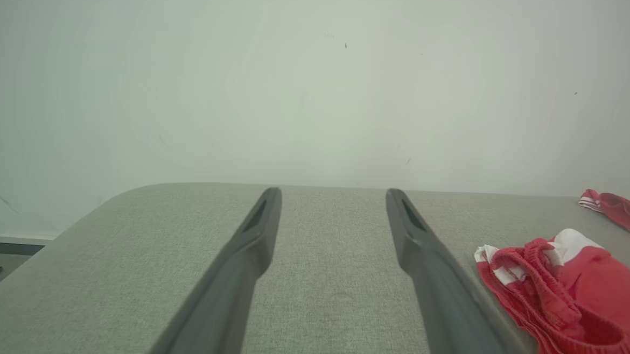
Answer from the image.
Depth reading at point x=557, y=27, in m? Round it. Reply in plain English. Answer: Its depth is about 0.55 m.
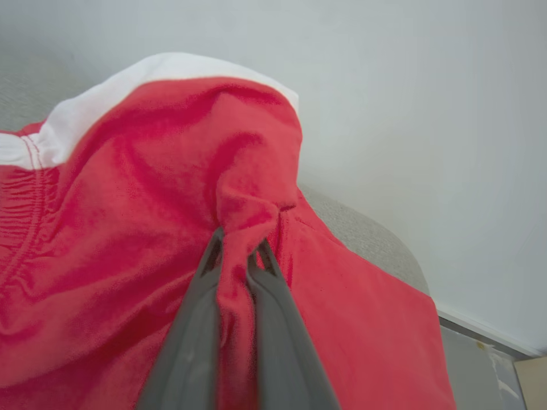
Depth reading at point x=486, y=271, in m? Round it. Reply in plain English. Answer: Its depth is about 0.56 m.
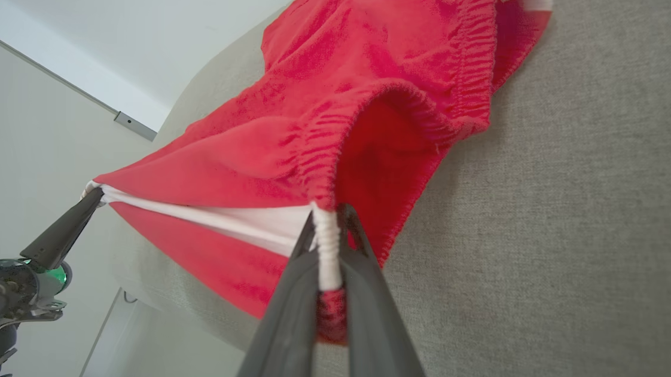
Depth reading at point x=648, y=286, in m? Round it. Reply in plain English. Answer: Its depth is about 0.09 m.
